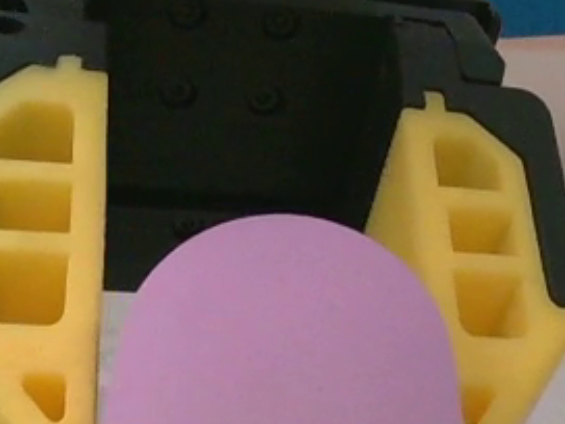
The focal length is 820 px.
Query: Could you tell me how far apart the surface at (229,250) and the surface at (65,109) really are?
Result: Estimated: 3.9 centimeters.
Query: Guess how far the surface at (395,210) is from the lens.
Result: Around 12.9 centimeters.
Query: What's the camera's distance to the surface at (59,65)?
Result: Close to 12.0 centimeters.
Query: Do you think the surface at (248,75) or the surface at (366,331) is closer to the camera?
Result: The surface at (366,331) sits closer.
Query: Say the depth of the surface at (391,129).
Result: I'd estimate 13.6 centimeters.
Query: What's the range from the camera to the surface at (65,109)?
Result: Estimated at 11.5 centimeters.
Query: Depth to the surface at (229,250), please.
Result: 9.1 centimeters.
